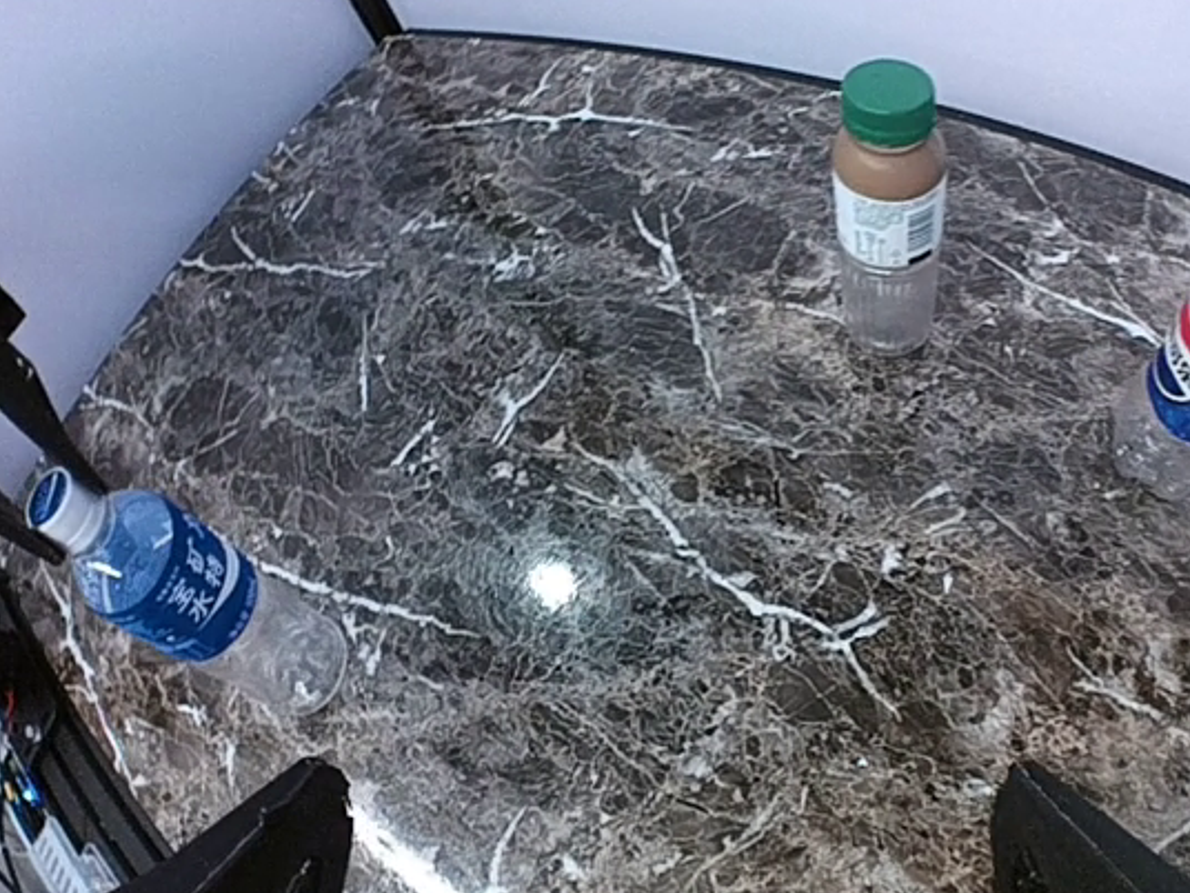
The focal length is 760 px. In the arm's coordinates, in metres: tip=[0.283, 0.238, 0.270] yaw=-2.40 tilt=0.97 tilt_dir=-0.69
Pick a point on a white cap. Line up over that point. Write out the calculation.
White cap: at (63, 512)
Where the gripper would land: (790, 817)
Error right in the picture ≈ -0.252 m
Error up in the picture ≈ 0.086 m
Picture right, in the arm's axes = (cos(yaw), sin(yaw)) = (cos(-2.40), sin(-2.40)) = (-0.737, -0.675)
Picture up, in the arm's axes = (-sin(yaw), cos(yaw)) = (0.675, -0.737)
Move = error right * picture right + error up * picture up = -0.252 * (-0.737, -0.675) + 0.086 * (0.675, -0.737) = (0.244, 0.107) m
Target = tip + move = (0.283, 0.238) + (0.244, 0.107) = (0.527, 0.345) m
Distance to move = sqrt(0.244^2 + 0.107^2) = 0.266 m
Lined up before the move (within 0.02 m)? 0.266 >= 0.02, so no
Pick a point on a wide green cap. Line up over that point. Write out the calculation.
Wide green cap: at (889, 94)
Where the gripper would land: (790, 817)
Error right in the picture ≈ 0.074 m
Error up in the picture ≈ 0.255 m
Picture right, in the arm's axes = (cos(yaw), sin(yaw)) = (cos(-2.40), sin(-2.40)) = (-0.737, -0.675)
Picture up, in the arm's axes = (-sin(yaw), cos(yaw)) = (0.675, -0.737)
Move = error right * picture right + error up * picture up = 0.074 * (-0.737, -0.675) + 0.255 * (0.675, -0.737) = (0.118, -0.238) m
Target = tip + move = (0.283, 0.238) + (0.118, -0.238) = (0.401, 0.000) m
Distance to move = sqrt(0.118^2 + (-0.238)^2) = 0.266 m
Lined up before the move (within 0.02 m)? 0.266 >= 0.02, so no
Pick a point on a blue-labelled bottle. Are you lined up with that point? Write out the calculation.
Blue-labelled bottle: at (158, 572)
Where the gripper would land: (790, 817)
Error right in the picture ≈ -0.241 m
Error up in the picture ≈ 0.080 m
Picture right, in the arm's axes = (cos(yaw), sin(yaw)) = (cos(-2.40), sin(-2.40)) = (-0.737, -0.675)
Picture up, in the arm's axes = (-sin(yaw), cos(yaw)) = (0.675, -0.737)
Move = error right * picture right + error up * picture up = -0.241 * (-0.737, -0.675) + 0.080 * (0.675, -0.737) = (0.232, 0.104) m
Target = tip + move = (0.283, 0.238) + (0.232, 0.104) = (0.515, 0.342) m
Distance to move = sqrt(0.232^2 + 0.104^2) = 0.254 m
Lined up (within 0.02 m)? 0.254 >= 0.02, so no
